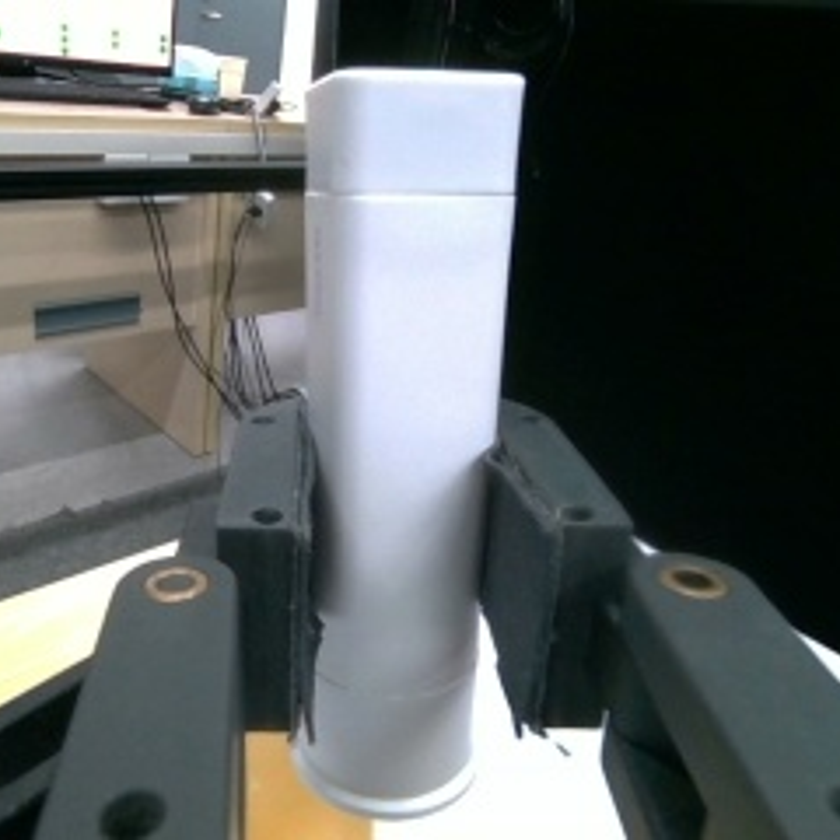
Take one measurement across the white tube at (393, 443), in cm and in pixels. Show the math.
Actual size ≈ 2.0 cm
Edge pixels: (316, 442), (487, 446)
Size in pixels = √((487 - 316)² + (446 - 442)²) = 171 px
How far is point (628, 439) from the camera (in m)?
1.14
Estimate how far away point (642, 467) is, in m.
1.13
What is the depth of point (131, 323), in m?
1.49
